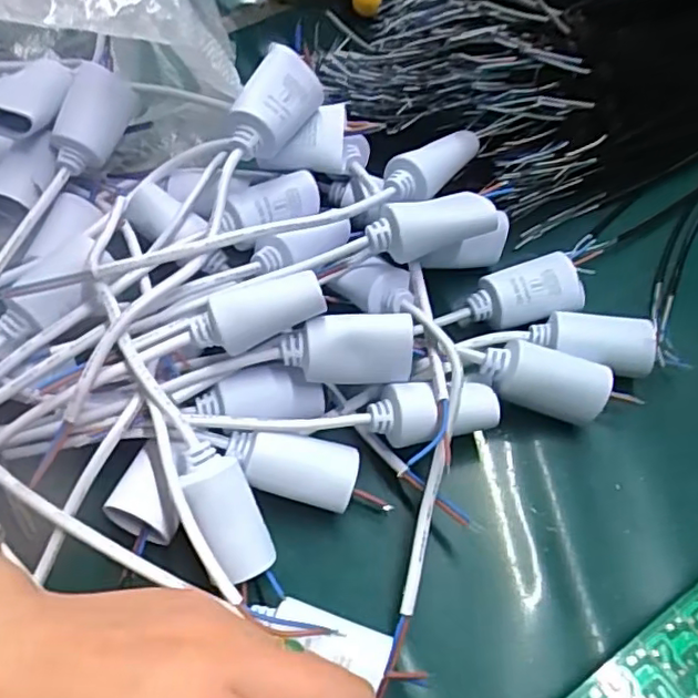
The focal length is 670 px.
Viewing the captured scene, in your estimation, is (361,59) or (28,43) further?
(28,43)

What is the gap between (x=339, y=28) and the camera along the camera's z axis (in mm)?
355

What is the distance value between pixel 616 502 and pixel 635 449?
26mm

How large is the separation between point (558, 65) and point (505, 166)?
1.92 inches

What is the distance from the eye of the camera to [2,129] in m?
0.315

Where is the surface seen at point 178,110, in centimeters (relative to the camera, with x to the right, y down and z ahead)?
(-8.8, -12.3, 34.4)

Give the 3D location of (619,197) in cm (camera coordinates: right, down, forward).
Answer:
(14.2, -7.9, 34.9)

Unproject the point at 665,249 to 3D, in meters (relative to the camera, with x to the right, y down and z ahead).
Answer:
(0.160, -0.050, 0.337)

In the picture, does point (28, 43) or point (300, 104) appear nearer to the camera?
point (300, 104)

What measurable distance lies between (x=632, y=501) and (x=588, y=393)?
49mm

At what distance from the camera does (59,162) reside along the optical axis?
321 mm

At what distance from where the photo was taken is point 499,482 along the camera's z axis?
283 millimetres

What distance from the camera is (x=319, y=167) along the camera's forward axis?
1.047 ft

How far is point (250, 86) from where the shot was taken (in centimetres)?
29.0

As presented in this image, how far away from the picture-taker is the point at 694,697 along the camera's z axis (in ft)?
0.748

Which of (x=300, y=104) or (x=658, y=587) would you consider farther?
(x=300, y=104)

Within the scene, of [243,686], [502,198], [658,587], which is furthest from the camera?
[502,198]

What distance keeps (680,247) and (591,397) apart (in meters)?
0.115

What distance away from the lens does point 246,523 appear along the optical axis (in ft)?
0.816

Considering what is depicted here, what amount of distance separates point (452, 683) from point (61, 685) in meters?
0.138

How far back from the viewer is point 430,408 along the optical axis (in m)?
0.265

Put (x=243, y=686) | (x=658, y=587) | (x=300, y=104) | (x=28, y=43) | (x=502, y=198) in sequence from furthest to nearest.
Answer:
(x=28, y=43), (x=502, y=198), (x=300, y=104), (x=658, y=587), (x=243, y=686)

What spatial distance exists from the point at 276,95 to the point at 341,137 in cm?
4.4
